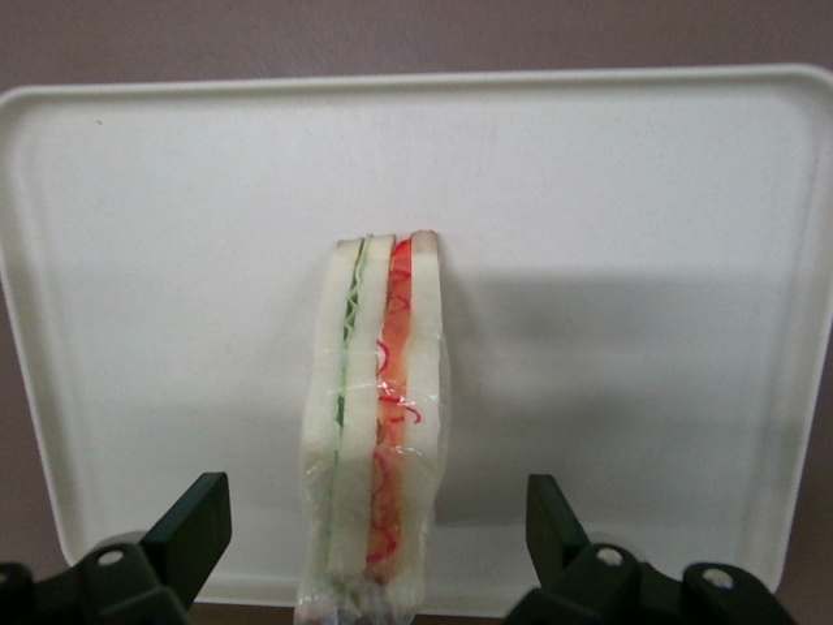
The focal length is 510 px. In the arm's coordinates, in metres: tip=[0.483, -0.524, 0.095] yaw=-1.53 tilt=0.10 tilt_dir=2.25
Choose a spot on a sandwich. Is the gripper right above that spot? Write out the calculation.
Sandwich: at (375, 430)
Going straight down, the gripper lands at: (385, 470)
Error right in the picture ≈ -0.004 m
Error up in the picture ≈ 0.012 m
Picture right, in the arm's axes = (cos(yaw), sin(yaw)) = (cos(-1.53), sin(-1.53)) = (0.041, -0.999)
Picture up, in the arm's axes = (-sin(yaw), cos(yaw)) = (0.999, 0.041)
Move = error right * picture right + error up * picture up = -0.004 * (0.041, -0.999) + 0.012 * (0.999, 0.041) = (0.012, 0.004) m
Goal = tip + move = (0.483, -0.524) + (0.012, 0.004) = (0.495, -0.520) m
Distance to move = sqrt(0.012^2 + 0.004^2) = 0.013 m
Lined up (within 0.02 m)? 0.013 < 0.02, so yes
